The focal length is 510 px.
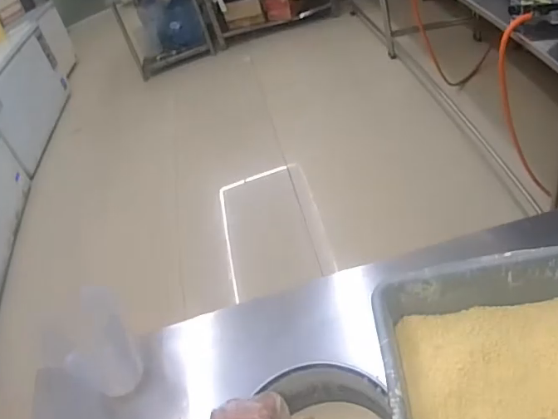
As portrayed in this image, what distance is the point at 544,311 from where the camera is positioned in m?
0.708

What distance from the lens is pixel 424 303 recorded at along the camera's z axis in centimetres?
72.7

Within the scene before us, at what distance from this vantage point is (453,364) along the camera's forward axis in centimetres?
68.2

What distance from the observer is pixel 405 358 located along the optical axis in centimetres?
70.5

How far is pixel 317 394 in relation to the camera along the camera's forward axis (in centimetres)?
71.1
